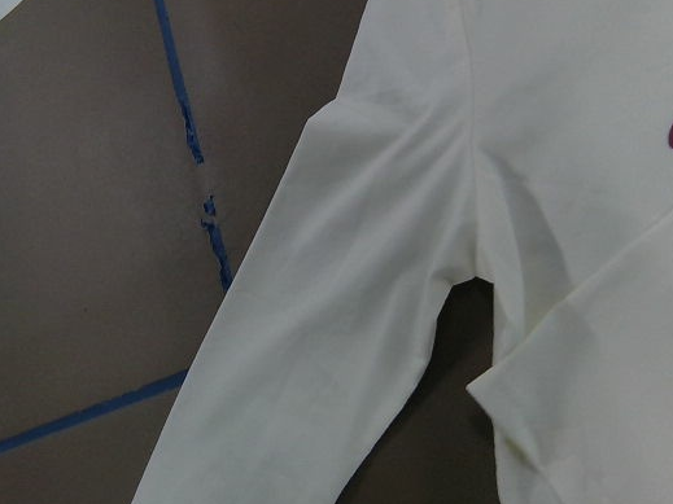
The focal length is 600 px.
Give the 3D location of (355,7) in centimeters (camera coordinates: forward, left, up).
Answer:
(38.7, -1.2, 15.8)

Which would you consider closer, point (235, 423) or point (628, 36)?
point (628, 36)

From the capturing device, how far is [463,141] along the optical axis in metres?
0.342

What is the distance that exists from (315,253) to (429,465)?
0.141m

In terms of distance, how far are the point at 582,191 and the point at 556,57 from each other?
74mm

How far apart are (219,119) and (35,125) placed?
21.8cm

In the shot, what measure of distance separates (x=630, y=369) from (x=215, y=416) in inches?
9.94

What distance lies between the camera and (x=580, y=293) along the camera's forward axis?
30.4 cm

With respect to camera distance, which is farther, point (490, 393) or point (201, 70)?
point (201, 70)

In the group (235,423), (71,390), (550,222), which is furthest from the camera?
(71,390)

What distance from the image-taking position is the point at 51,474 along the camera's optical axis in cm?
47.5

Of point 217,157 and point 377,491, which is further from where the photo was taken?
point 217,157

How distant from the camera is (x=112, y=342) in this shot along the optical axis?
0.458 metres

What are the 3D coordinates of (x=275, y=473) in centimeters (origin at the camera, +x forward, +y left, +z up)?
(37.5, 3.8, -13.9)

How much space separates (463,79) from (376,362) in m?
0.170

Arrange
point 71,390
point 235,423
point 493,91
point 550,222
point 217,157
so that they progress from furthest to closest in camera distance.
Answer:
point 71,390 → point 217,157 → point 235,423 → point 493,91 → point 550,222

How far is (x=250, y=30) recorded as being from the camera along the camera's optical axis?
427 millimetres

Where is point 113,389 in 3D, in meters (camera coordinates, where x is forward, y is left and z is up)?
(0.452, 0.171, -0.105)

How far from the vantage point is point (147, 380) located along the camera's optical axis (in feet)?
1.435

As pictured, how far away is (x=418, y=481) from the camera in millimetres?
334

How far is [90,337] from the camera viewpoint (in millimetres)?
471

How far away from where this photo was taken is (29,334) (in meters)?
0.508

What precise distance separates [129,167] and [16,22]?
0.236 meters
